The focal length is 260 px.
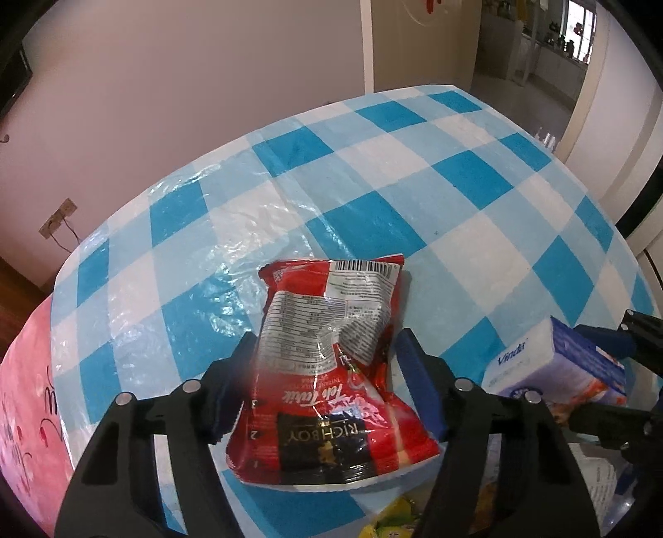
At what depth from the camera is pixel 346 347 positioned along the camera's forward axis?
0.335 ft

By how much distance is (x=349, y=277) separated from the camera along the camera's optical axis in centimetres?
12.1

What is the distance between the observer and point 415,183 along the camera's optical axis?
175 mm

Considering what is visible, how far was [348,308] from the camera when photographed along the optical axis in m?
0.113

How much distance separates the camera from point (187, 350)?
131 millimetres

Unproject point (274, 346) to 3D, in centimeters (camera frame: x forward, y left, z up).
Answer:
(10.1, 2.3, -3.2)

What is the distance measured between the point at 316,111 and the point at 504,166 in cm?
20.0

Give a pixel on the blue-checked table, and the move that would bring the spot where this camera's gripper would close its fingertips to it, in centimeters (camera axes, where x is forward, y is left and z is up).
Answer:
(372, 185), offset (4.6, -3.2, 9.7)

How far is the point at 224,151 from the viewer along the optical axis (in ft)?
0.711

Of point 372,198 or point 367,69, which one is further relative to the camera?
point 367,69

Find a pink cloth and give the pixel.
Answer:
(25, 414)

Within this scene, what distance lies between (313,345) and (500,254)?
0.438 ft

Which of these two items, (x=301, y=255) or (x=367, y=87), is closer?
(x=301, y=255)

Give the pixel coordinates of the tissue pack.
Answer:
[555, 364]

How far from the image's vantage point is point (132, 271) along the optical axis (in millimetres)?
162

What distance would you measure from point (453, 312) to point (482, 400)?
71mm

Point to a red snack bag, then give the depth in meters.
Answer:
(331, 364), 0.095 meters

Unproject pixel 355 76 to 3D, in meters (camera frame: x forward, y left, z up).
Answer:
(1.003, -0.136, 0.976)

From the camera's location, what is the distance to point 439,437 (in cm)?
6.1

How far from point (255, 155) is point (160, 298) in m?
0.146

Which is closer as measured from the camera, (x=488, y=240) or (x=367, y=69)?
(x=488, y=240)
